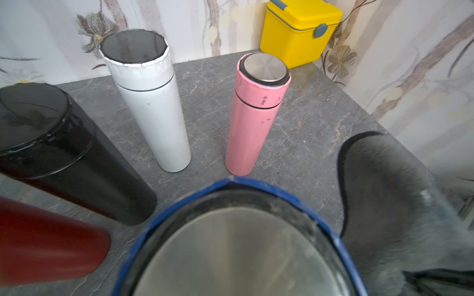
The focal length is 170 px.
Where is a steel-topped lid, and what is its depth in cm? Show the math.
Location: (262, 67)
Opposite edges: (241, 61), (289, 77)
Span in pixels = sqrt((289 - 241)^2 + (77 - 61)^2) = 51 px
Physical span: about 5.7 cm
Distance from the camera = focal length * physical span / span in pixels = 170 * 5.7 / 51 = 19.0 cm
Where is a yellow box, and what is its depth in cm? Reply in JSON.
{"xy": [300, 25], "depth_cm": 47.0}
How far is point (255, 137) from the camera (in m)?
0.239
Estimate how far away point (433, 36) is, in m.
0.418
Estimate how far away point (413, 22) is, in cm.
43.7
